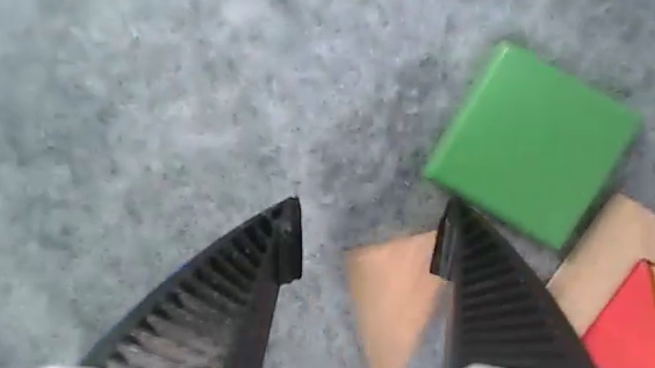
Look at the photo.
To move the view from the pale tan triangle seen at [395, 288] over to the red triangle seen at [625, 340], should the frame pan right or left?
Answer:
right
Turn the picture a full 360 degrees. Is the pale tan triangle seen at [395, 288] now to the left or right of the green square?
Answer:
left
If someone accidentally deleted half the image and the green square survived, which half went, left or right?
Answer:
left
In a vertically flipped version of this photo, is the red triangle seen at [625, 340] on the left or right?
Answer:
right
